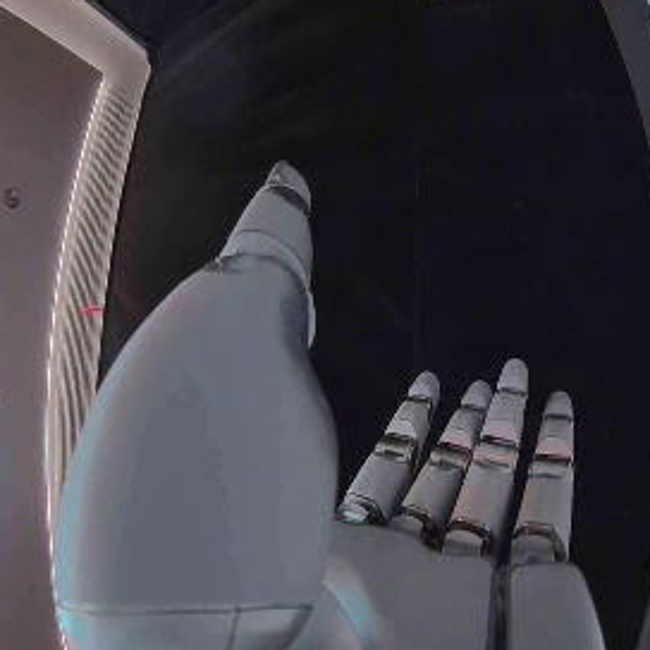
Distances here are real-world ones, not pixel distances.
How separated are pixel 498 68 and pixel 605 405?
0.517 meters

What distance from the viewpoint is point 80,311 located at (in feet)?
3.294

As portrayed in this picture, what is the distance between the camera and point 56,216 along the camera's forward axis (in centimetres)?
94.1

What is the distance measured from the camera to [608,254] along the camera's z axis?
0.385 meters

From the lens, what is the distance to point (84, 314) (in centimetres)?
101.9

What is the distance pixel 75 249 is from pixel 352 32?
1.116m

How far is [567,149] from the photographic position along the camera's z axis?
16.94 inches

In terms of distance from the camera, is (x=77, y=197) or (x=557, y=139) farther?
(x=77, y=197)

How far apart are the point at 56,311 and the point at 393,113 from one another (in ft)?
3.903

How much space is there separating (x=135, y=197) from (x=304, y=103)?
0.775 m

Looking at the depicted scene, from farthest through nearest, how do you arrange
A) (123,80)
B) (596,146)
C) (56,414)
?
1. (123,80)
2. (56,414)
3. (596,146)

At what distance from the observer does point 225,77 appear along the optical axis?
3.019 feet

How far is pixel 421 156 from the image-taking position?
0.566m

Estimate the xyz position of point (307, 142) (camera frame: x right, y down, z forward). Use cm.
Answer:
(-4.1, -33.8, 70.6)

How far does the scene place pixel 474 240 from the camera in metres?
0.499

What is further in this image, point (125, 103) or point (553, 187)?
point (125, 103)

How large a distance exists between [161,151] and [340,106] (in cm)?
74.4

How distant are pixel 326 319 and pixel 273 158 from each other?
366 millimetres

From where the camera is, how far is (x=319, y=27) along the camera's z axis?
0.748 meters

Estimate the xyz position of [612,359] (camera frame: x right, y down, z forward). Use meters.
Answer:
(0.426, 0.038, 0.367)

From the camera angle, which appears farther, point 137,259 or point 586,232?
point 137,259

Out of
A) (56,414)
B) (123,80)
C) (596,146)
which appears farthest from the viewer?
(123,80)

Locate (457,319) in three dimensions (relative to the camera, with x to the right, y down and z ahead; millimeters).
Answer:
(213, -8, 497)
